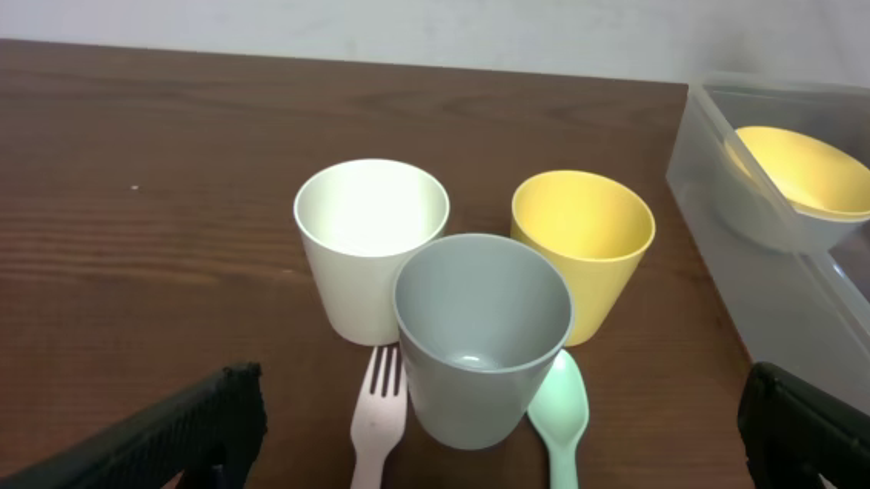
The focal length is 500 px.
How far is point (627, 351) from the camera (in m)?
0.301
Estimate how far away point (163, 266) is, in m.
0.309
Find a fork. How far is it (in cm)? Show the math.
Position in the image: (380, 406)
Endpoints: (353, 413), (405, 422)
Span in the image = sqrt((405 - 353)**2 + (422 - 413)**2) = 53 px
True span ~ 2.6 cm
Depth = focal length * true span / span in the image = 500 * 2.6 / 53 = 24.5 cm
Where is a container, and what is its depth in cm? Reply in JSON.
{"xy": [858, 312], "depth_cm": 21.4}
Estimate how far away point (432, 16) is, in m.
0.555
